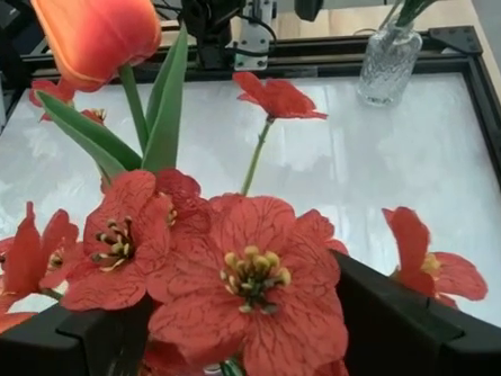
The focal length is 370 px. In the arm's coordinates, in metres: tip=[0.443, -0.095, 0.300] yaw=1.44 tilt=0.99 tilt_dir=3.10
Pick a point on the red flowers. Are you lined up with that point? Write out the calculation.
Red flowers: pixel (223, 265)
Where the gripper would land, going straight down: (241, 266)
Offset right in the image ≈ -0.002 m
Offset up in the image ≈ -0.015 m
Image right, in the arm's axes = (cos(yaw), sin(yaw)) = (cos(1.44), sin(1.44)) = (0.130, 0.991)
Image up, in the arm's axes = (-sin(yaw), cos(yaw)) = (-0.991, 0.130)
Move = offset right × image right + offset up × image up = -0.002 × (0.130, 0.991) + (-0.015) × (-0.991, 0.130) = (0.015, -0.004) m
Goal = tip + move = (0.443, -0.095) + (0.015, -0.004) = (0.458, -0.099) m
Length of the move = √(0.015² + (-0.004)²) = 0.016 m
Lined up (within 0.02 m)? 0.016 < 0.02, so yes
